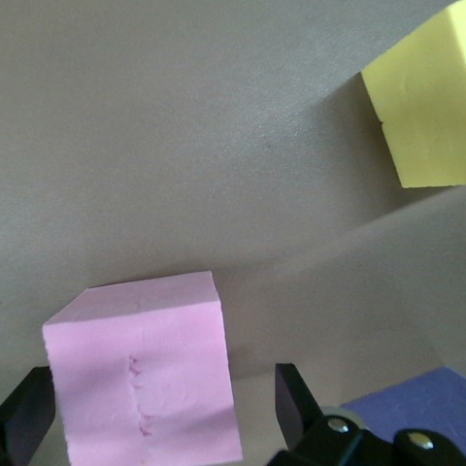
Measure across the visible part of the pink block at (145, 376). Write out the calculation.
True span ~ 6.1 cm
Opposite edges: (56, 389), (227, 365)
Span in pixels = sqrt((227 - 56)**2 + (389 - 365)**2) = 173 px
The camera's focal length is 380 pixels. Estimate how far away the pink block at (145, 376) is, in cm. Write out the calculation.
Depth = focal length * true span / span in pixels = 380 * 6.1 / 173 = 13.4 cm
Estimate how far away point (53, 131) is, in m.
0.183
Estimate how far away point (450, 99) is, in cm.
13.4
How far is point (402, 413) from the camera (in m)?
0.176
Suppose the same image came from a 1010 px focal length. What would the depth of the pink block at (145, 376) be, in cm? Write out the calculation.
Depth = focal length * true span / span in pixels = 1010 * 6.1 / 173 = 35.6 cm
